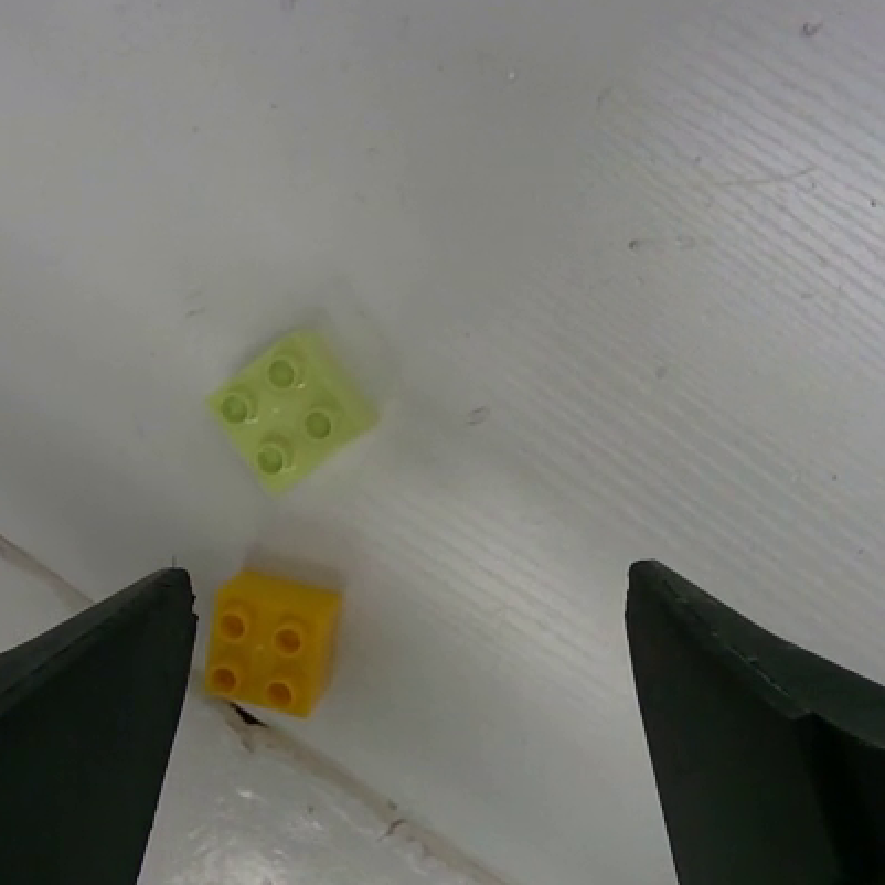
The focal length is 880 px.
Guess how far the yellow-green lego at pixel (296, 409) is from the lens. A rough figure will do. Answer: The camera sees the yellow-green lego at pixel (296, 409) at a depth of 22 cm.
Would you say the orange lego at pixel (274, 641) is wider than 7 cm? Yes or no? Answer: No
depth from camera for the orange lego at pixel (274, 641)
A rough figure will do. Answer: Seen from the camera, the orange lego at pixel (274, 641) lies at a depth of 23 cm.
